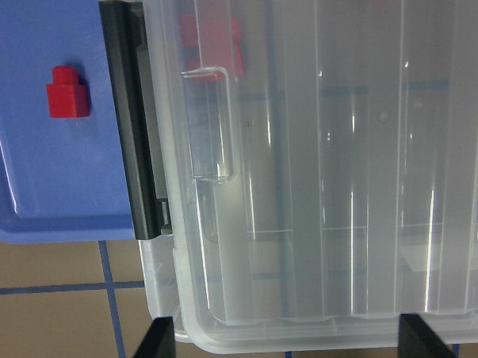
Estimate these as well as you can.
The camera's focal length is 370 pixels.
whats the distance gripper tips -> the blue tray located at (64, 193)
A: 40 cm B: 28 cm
A
